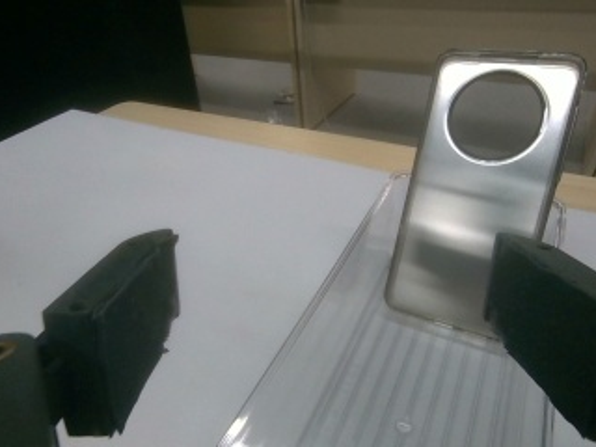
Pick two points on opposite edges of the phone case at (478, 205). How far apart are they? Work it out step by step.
Actual span ≈ 16.4 cm
Opposite edges: (450, 324), (514, 55)
Span in pixels = √((514 − 450)² + (324 − 55)²) = 277 px
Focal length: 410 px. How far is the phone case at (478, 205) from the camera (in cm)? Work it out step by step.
Depth = focal length × actual span / span in pixels = 410 × 16.4 / 277 = 24.3 cm
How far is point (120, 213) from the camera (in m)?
0.389
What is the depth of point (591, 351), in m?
0.068
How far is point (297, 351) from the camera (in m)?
0.251
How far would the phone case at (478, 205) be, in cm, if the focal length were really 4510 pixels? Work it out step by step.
Depth = focal length × actual span / span in pixels = 4510 × 16.4 / 277 = 267.0 cm
